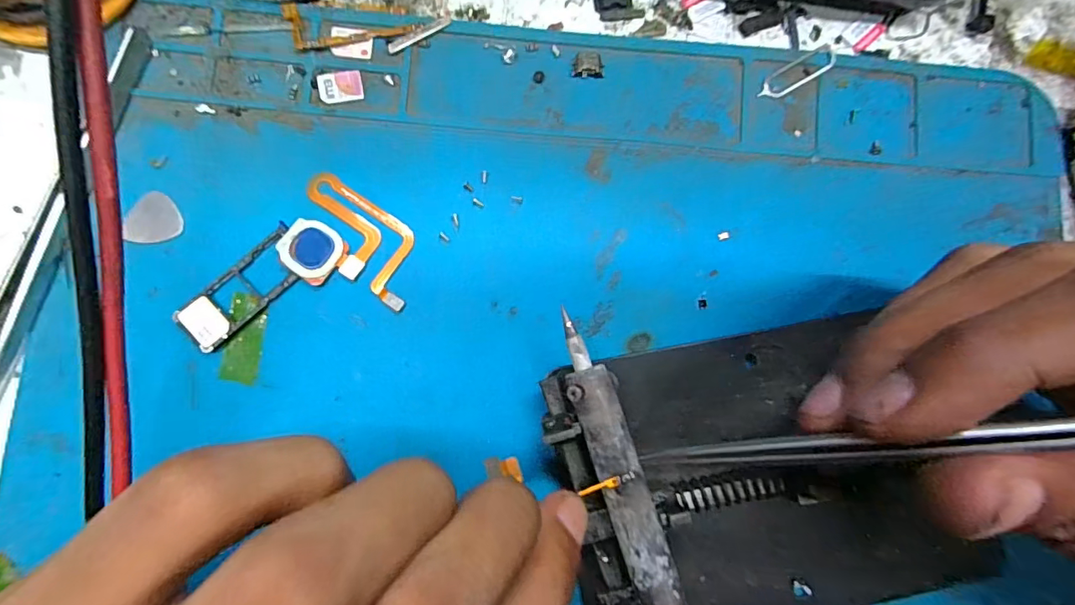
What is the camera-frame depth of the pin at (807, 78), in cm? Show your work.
Edge pixels: (757, 97), (835, 51)
True span parallel to the image plane: about 2.8 cm
Span in the image = sqrt((835 - 757)^2 + (97 - 51)^2) = 91 px
Focal length: about 490 px
Distance = focal length * true span / span in the image = 490 * 2.8 / 91 = 15.1 cm
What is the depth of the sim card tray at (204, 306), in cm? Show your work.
Edge pixels: (175, 322), (288, 226)
True span parallel to the image plane: about 4.1 cm
Span in the image = sqrt((288 - 175)^2 + (322 - 226)^2) = 148 px
Distance = focal length * true span / span in the image = 490 * 4.1 / 148 = 13.6 cm
